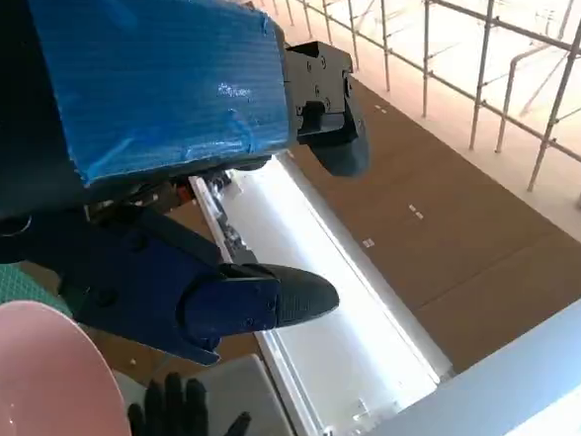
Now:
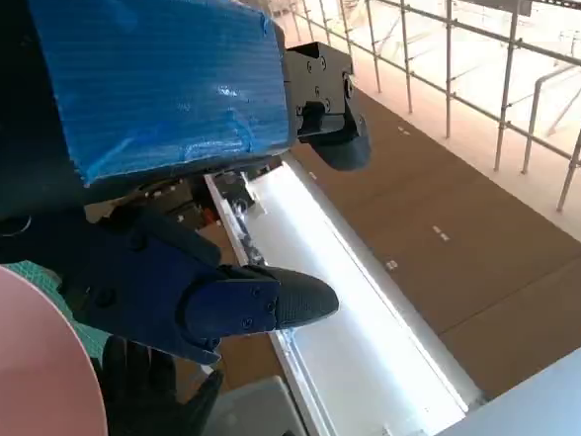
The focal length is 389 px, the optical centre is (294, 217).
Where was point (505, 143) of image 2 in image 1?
[480, 122]
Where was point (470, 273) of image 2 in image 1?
[444, 250]
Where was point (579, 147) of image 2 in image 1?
[550, 127]
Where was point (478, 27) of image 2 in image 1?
[456, 4]
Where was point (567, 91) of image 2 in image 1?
[541, 71]
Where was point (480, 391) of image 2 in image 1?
[451, 364]
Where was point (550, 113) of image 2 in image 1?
[524, 92]
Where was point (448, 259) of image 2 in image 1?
[422, 237]
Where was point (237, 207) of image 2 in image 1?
[213, 185]
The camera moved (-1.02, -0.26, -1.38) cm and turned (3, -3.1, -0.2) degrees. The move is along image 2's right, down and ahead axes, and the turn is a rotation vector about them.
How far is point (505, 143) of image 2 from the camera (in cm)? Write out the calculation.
Match in image 1: (480, 122)
Lens distortion: small
With the camera's turn undone = (480, 122) rotated by (-3, 3.1, 0.2) degrees = (505, 142)
Shift in y = 142 - 143 = -1 px, too small to triangulate
Depth by eye: about 270.0 cm
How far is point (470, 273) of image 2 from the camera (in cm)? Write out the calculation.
Match in image 1: (444, 250)
Lens distortion: small
With the camera's turn undone = (444, 250) rotated by (-3, 3.1, 0.2) degrees = (470, 272)
Shift in y = 272 - 273 = -1 px, too small to triangulate
Depth by eye: about 184.0 cm
